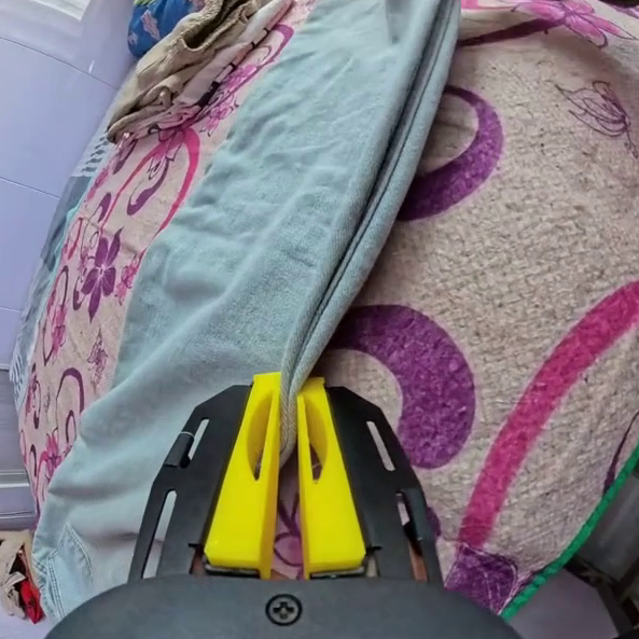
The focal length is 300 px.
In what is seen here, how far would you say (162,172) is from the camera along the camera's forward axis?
1.346 ft

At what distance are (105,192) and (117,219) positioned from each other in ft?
0.638

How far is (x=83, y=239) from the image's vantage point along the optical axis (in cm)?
56.5

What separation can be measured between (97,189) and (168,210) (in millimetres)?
502

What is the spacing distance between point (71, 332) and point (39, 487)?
18.77 inches

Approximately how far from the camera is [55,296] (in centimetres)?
63.9

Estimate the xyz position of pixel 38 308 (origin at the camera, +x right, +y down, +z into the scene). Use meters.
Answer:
(-0.998, -0.090, 0.798)

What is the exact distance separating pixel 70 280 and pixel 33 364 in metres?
0.412

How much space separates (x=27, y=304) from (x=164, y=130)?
115.9 cm

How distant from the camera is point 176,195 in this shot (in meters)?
0.352

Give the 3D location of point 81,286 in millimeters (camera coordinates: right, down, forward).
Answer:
(-476, -89, 499)

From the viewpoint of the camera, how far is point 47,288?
2.479 ft

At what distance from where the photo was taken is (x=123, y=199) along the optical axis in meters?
0.476

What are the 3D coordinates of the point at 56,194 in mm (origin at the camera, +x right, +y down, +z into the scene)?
(-1152, -634, 1000)

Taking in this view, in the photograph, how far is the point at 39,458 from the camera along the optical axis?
52.1 cm

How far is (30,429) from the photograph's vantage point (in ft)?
1.987

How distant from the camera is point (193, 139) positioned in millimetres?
380

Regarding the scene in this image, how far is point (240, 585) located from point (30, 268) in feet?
5.470
